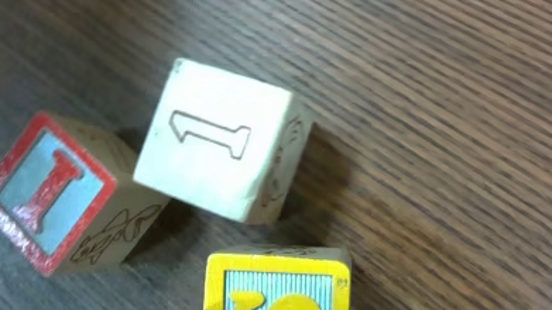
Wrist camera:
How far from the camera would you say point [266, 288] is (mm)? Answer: about 91 mm
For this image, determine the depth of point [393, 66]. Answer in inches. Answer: about 4.8 in
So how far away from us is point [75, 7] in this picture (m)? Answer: about 0.149 m
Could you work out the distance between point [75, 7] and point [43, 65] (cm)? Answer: about 2.1 cm
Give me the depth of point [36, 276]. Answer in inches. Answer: about 5.5 in
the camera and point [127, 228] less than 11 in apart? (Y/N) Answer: Y
